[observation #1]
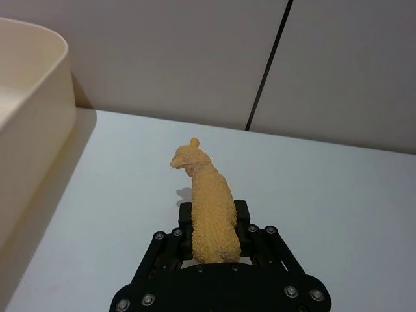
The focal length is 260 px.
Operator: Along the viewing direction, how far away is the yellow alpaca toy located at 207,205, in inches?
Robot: 6.1 in
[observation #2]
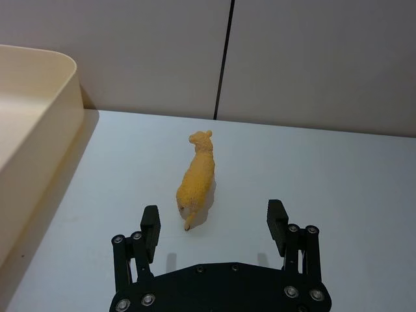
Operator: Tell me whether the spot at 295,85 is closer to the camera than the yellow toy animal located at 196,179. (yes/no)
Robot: No
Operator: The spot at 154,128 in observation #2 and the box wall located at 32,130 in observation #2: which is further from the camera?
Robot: The spot at 154,128 in observation #2
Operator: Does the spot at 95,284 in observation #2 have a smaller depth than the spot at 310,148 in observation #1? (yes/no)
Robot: Yes
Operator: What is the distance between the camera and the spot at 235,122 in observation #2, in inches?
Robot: 15.8 in
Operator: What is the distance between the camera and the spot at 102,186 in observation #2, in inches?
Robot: 11.3 in
